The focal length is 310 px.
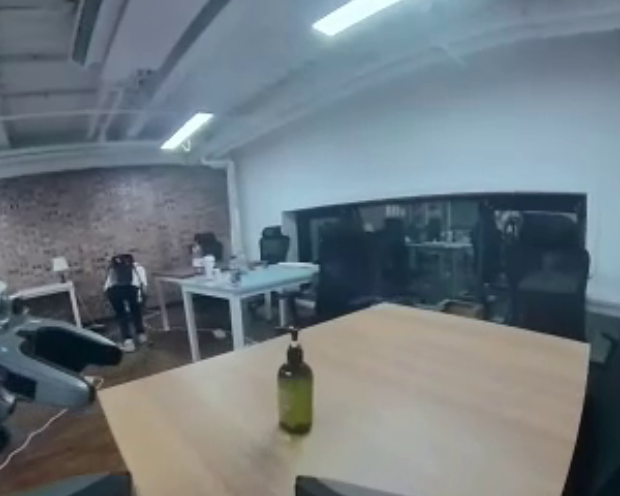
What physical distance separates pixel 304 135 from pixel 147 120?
172.1 centimetres

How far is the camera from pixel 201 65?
2427mm

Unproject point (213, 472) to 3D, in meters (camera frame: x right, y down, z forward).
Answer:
(-0.109, 0.280, 0.311)

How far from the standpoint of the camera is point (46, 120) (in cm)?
254.8

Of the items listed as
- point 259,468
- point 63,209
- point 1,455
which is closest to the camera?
point 259,468

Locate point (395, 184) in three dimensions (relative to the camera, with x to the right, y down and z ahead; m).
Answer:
(0.764, -0.568, 2.947)

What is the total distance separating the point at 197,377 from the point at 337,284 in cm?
136.9

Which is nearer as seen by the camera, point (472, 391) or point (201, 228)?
point (472, 391)

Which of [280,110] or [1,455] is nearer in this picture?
[1,455]

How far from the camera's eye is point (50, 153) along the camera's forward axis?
282.0cm

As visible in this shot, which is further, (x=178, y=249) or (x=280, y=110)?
(x=178, y=249)

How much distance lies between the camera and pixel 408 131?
2.790 meters

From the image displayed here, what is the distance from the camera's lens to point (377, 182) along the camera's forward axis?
121.31 inches

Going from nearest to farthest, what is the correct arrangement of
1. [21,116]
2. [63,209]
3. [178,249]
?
[21,116] → [63,209] → [178,249]

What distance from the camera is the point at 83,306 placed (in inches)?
120.40

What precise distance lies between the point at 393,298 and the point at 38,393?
326.5 cm

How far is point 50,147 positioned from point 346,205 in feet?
10.750

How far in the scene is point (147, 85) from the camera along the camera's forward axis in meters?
2.505

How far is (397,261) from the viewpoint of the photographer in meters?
3.166

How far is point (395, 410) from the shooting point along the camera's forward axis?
479 mm

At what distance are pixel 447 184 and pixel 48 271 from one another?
412.1 cm

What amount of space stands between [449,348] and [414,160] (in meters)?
2.325

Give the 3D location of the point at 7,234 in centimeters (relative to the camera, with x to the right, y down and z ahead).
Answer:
(-328.8, -39.0, 252.7)
